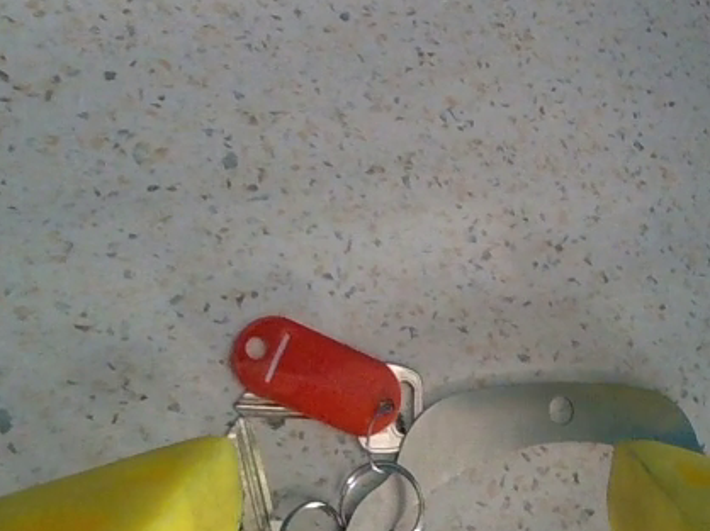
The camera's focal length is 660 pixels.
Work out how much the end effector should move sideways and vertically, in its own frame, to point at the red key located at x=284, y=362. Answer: left by 0.038 m, then down by 0.042 m
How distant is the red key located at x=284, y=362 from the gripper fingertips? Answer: ~0.095 m
